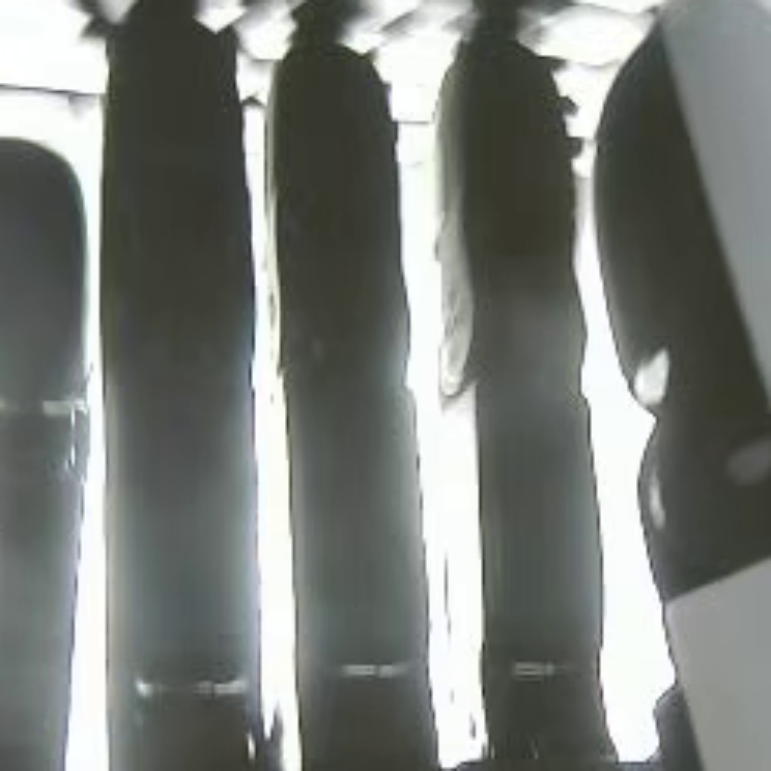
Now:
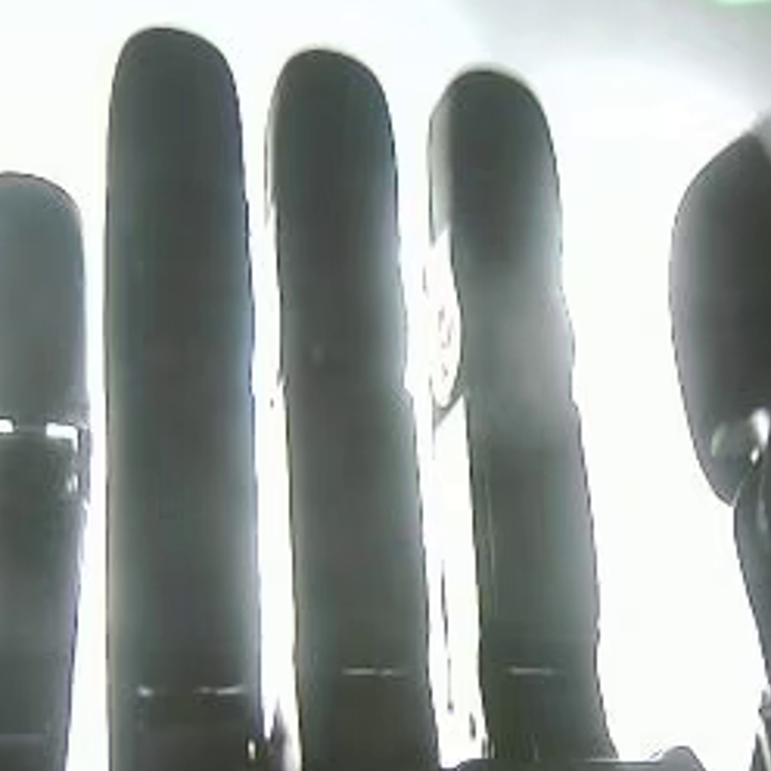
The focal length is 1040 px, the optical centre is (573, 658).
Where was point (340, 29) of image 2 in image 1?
hidden
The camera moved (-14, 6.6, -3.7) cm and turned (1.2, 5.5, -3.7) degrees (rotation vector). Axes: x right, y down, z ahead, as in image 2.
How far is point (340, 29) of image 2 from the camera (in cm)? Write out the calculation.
Match in image 1: hidden, so can't triangulate
Depth by eye ≈ 40.1 cm
